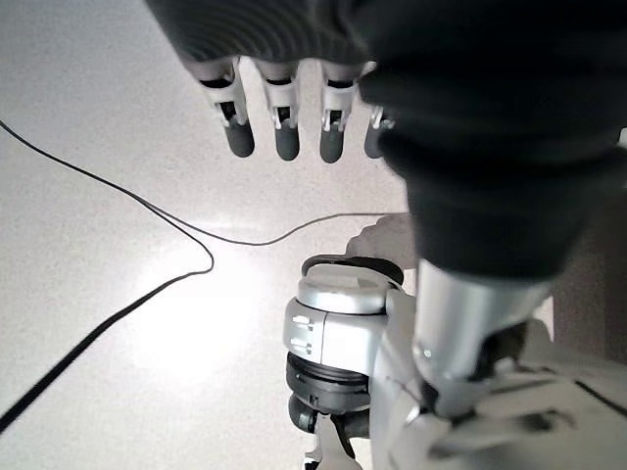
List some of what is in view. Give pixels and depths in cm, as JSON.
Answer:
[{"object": "floor", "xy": [119, 128], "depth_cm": 64.3}]

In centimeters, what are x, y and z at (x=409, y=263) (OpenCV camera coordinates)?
(19.7, 1.0, 59.3)

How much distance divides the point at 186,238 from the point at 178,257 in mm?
41

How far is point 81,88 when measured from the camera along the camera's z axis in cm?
65.6

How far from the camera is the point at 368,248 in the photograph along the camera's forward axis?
0.60 metres

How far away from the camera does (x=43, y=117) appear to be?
66.2 centimetres

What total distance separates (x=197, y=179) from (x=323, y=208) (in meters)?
0.27

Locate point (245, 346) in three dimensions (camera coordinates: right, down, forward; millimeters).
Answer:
(-120, 163, 565)

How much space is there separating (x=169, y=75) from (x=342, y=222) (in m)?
0.47

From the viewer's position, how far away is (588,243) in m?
0.55

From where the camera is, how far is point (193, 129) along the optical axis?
62.9 centimetres

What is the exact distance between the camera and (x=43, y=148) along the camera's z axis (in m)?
0.66

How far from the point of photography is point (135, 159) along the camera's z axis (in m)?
0.64

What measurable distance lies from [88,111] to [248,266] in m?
0.48

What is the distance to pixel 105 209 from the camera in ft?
2.09
